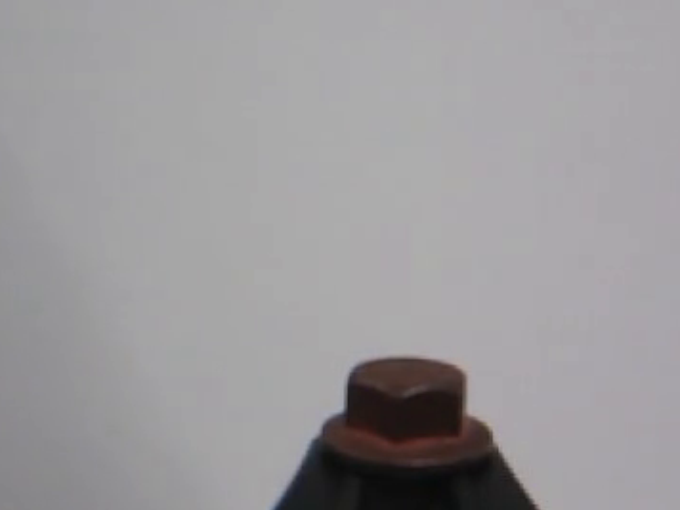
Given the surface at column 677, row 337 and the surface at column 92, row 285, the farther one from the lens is the surface at column 92, row 285.
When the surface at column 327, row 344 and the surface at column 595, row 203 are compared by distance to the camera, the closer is the surface at column 595, row 203.
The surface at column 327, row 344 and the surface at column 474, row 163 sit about 18.4 cm from each other.
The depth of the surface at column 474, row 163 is 63.7 cm.
